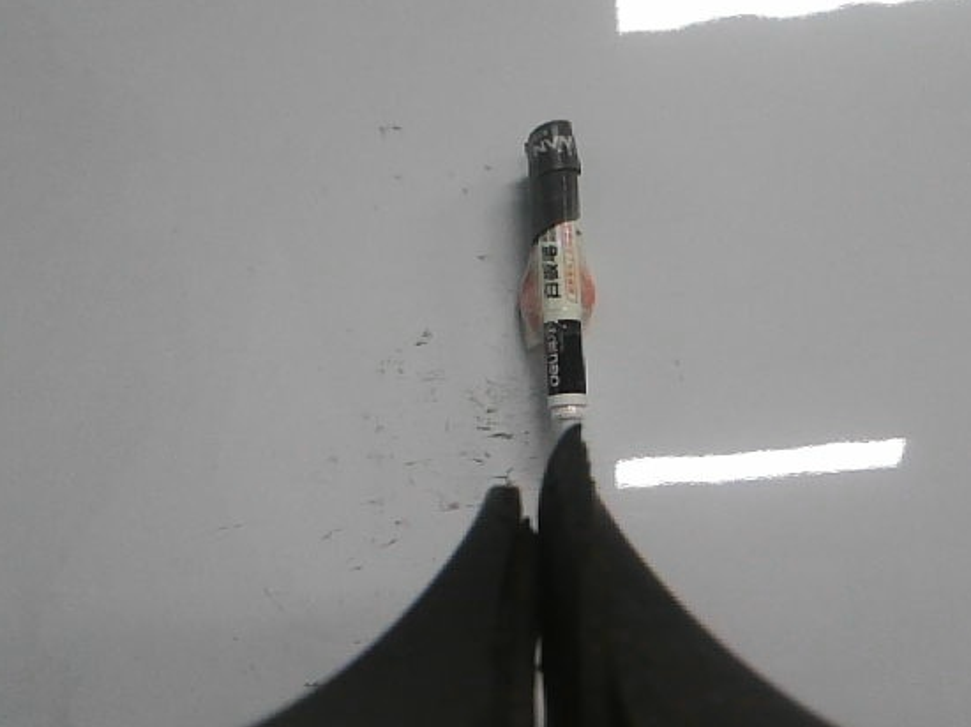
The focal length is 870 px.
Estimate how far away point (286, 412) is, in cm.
34.3
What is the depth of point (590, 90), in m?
0.367
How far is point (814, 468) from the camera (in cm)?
33.4
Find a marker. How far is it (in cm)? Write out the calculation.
Position in the image: (557, 292)
Edge pixels: (557, 120), (557, 424)
Apparent size = 424 - 120 = 304 px
Real size ~ 11.6 cm
Depth = focal length * real size / apparent size = 870 * 11.6 / 304 = 33.2 cm
